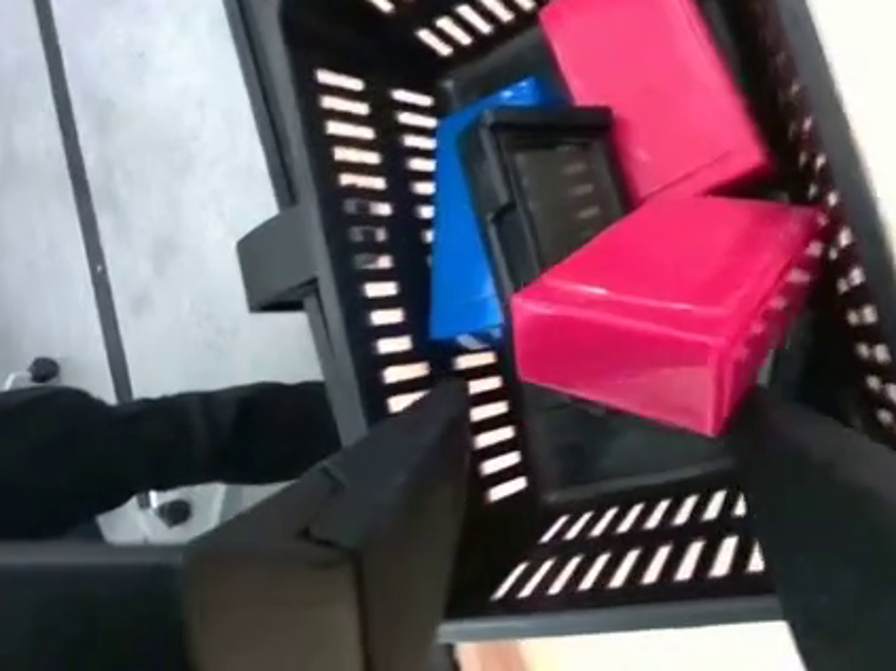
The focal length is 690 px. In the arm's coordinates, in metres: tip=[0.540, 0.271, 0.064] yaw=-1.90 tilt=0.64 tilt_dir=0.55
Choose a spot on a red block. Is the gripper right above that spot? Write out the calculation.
Red block: pixel (655, 312)
Going straight down, the gripper lands at: (605, 411)
Offset right in the picture ≈ 0.013 m
Offset up in the picture ≈ 0.016 m
Picture right, in the arm's axes = (cos(yaw), sin(yaw)) = (cos(-1.90), sin(-1.90)) = (-0.323, -0.946)
Picture up, in the arm's axes = (-sin(yaw), cos(yaw)) = (0.946, -0.323)
Move = offset right × picture right + offset up × picture up = 0.013 × (-0.323, -0.946) + 0.016 × (0.946, -0.323) = (0.011, -0.017) m
Target = tip + move = (0.540, 0.271) + (0.011, -0.017) = (0.551, 0.254) m
Length of the move = √(0.011² + (-0.017)²) = 0.02025 m
Lined up (within 0.02 m)? 0.02025 ≥ 0.02, so no
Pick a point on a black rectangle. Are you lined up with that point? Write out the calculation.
Black rectangle: pixel (549, 185)
Going straight down, the gripper lands at: (605, 411)
Offset right in the picture ≈ -0.027 m
Offset up in the picture ≈ 0.044 m
Picture right, in the arm's axes = (cos(yaw), sin(yaw)) = (cos(-1.90), sin(-1.90)) = (-0.323, -0.946)
Picture up, in the arm's axes = (-sin(yaw), cos(yaw)) = (0.946, -0.323)
Move = offset right × picture right + offset up × picture up = -0.027 × (-0.323, -0.946) + 0.044 × (0.946, -0.323) = (0.050, 0.011) m
Target = tip + move = (0.540, 0.271) + (0.050, 0.011) = (0.590, 0.282) m
Length of the move = √(0.050² + 0.011²) = 0.051 m
Lined up (within 0.02 m)? 0.051 ≥ 0.02, so no
